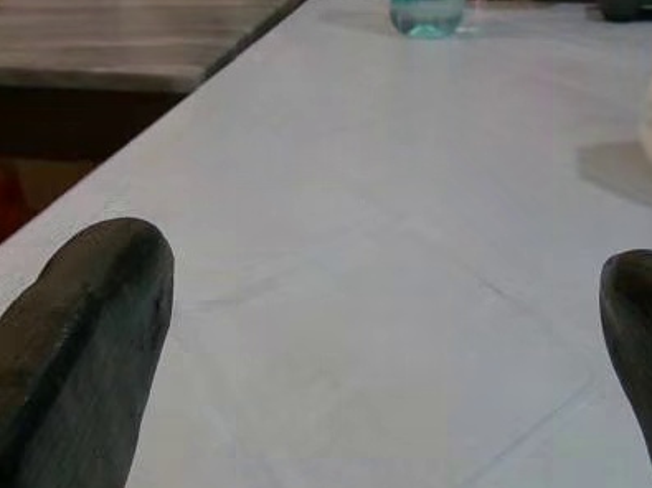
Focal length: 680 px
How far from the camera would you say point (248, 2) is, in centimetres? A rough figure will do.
approximately 70 centimetres
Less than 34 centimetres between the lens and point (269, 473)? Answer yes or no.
yes
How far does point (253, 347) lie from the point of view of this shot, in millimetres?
approximately 222 millimetres
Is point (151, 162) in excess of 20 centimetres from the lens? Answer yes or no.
yes
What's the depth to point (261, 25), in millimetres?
approximately 623 millimetres
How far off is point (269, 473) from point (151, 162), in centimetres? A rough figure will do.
approximately 22 centimetres
